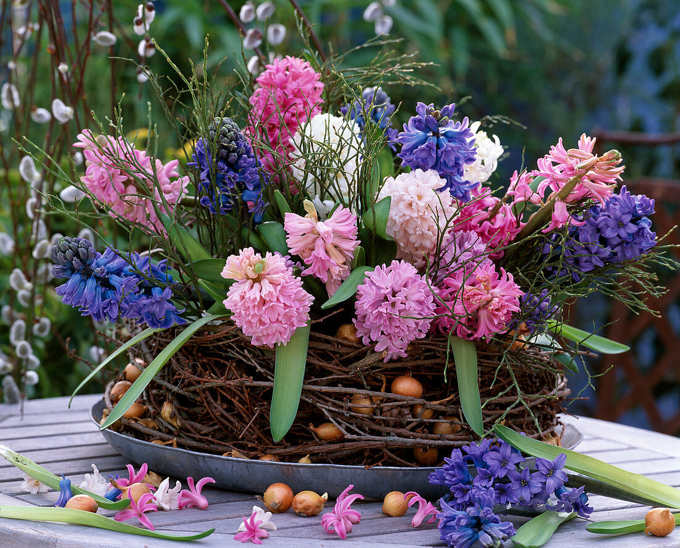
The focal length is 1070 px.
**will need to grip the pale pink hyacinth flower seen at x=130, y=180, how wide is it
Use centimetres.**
The pale pink hyacinth flower seen at x=130, y=180: about 6.0 centimetres.

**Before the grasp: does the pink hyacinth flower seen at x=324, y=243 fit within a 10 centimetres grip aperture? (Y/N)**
Y

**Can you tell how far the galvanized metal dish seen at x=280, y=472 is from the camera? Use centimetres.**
Close to 90.7 centimetres.

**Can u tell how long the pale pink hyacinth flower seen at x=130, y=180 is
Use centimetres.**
10.9 centimetres or so.

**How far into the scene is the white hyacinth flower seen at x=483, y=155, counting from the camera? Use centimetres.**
About 102.0 centimetres from the camera.

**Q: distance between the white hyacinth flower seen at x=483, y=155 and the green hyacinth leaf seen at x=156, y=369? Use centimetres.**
Somewhere around 36.8 centimetres.

